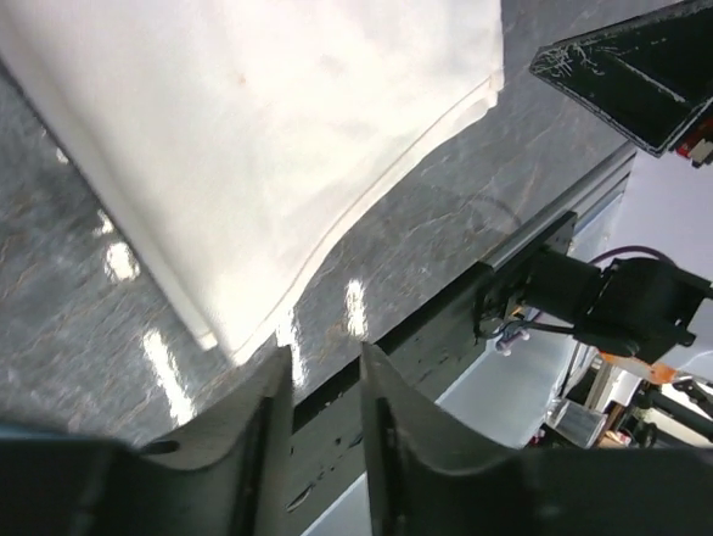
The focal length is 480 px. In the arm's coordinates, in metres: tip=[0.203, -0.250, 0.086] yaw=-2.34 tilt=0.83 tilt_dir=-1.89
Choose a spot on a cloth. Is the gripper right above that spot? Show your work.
Cloth: pixel (235, 130)
Where the gripper would land: (190, 267)
Gap right in the picture ≈ 0.028 m
Gap up in the picture ≈ 0.050 m
Picture right, in the arm's axes = (cos(yaw), sin(yaw)) = (cos(-2.34), sin(-2.34)) = (-0.696, -0.718)
Picture up, in the arm's axes = (-sin(yaw), cos(yaw)) = (0.718, -0.696)
Move = gap right × picture right + gap up × picture up = 0.028 × (-0.696, -0.718) + 0.050 × (0.718, -0.696) = (0.016, -0.055) m
New position = tip + move = (0.203, -0.250) + (0.016, -0.055) = (0.219, -0.305) m
Distance to move = √(0.016² + (-0.055)²) = 0.057 m
Lined up (within 0.02 m)? 0.057 ≥ 0.02, so no
